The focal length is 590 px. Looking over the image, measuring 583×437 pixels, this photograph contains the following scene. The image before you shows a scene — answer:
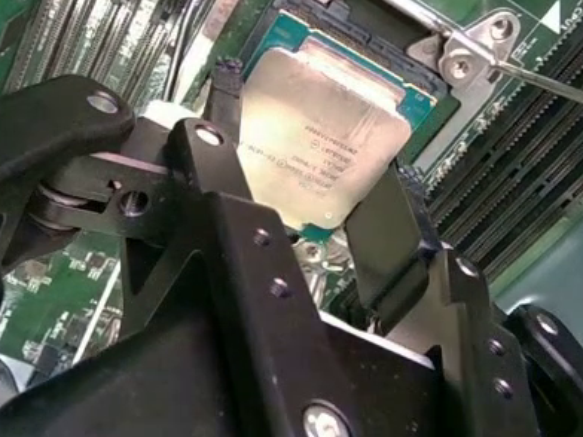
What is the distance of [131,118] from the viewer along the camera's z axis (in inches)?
4.17

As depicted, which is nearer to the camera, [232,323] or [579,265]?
[232,323]

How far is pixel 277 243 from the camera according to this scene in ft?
0.287

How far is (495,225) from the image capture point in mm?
184

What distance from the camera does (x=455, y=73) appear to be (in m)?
0.150

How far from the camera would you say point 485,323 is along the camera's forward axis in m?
0.103

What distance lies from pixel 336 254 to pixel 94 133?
0.107 meters

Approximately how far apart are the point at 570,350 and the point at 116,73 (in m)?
0.122

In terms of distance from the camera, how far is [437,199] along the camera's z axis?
0.586 ft

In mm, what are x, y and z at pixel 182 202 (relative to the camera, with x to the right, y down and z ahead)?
(-18, -3, 99)

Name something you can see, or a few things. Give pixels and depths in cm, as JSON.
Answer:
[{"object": "square metal-framed socket", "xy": [381, 28], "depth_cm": 14.8}, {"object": "cpu", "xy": [321, 131], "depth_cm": 14.4}]

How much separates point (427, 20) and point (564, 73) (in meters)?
0.041

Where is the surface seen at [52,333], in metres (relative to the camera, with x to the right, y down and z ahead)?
(-0.087, 0.042, 0.213)

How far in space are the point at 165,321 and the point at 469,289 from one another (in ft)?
0.208

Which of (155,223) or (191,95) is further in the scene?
(191,95)

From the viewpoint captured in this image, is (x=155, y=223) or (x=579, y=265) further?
(x=579, y=265)

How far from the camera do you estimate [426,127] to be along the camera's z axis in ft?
0.538

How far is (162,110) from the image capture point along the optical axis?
0.393 feet
